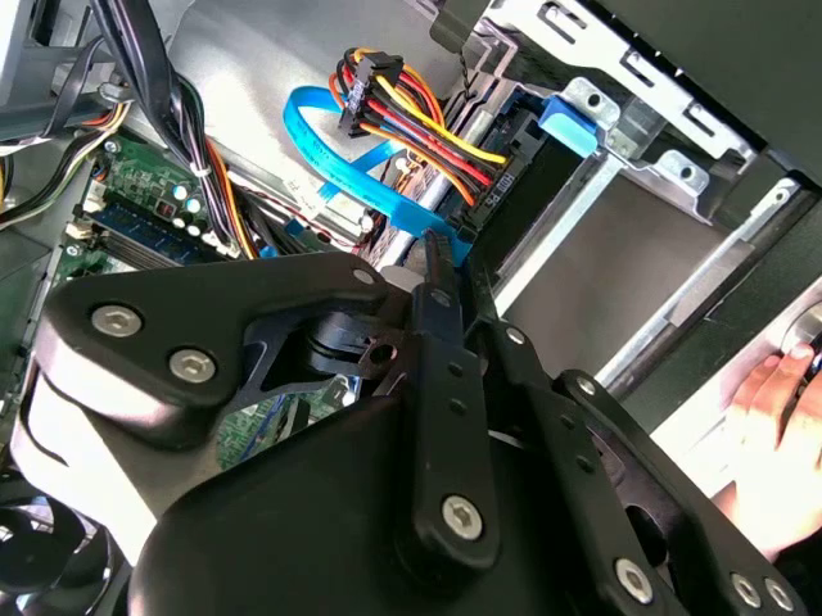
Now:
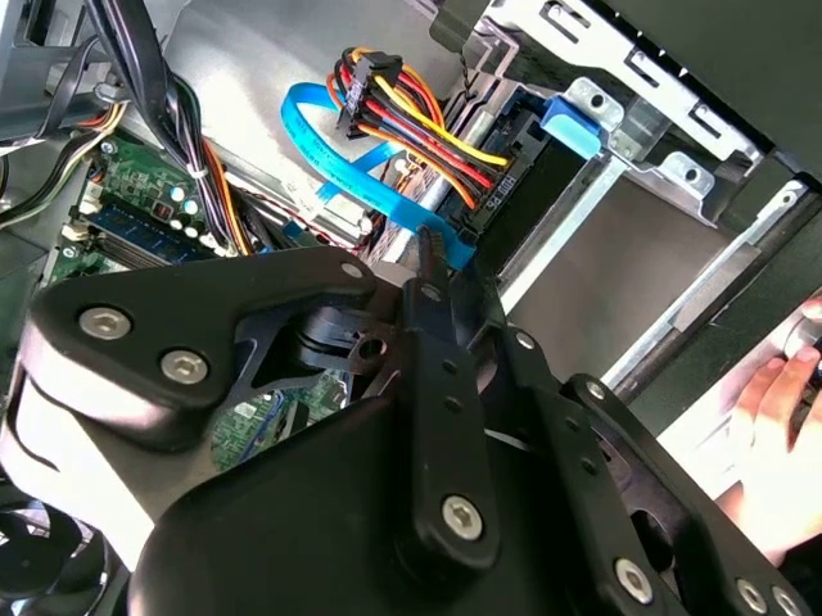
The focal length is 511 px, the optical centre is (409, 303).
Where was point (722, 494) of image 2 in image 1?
[718, 493]
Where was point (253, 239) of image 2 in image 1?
[255, 237]
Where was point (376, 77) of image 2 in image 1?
[378, 77]
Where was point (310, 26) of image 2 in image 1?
[311, 26]
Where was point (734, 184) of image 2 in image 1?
[728, 181]
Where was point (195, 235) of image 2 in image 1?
[198, 233]
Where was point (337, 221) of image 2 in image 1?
[338, 219]
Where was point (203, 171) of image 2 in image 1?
[206, 170]
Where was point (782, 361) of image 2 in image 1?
[778, 358]
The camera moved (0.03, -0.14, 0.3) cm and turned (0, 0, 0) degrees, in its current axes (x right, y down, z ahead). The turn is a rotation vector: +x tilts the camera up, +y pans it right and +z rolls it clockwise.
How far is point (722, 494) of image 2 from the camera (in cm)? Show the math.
Same point in image 1: (718, 493)
Lens distortion: small
Corrected for the turn = (718, 493) rotated by (0, 0, 0) degrees = (718, 493)
Shift in x = 718 - 722 = -4 px, too small to triangulate
Depth by eye ≈ 42.9 cm
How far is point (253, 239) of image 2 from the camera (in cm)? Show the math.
Same point in image 1: (255, 237)
Lens distortion: small
Corrected for the turn = (255, 237) rotated by (0, 0, 0) degrees = (255, 237)
Shift in x = 255 - 253 = 2 px, too small to triangulate
Depth by eye ≈ 25.8 cm
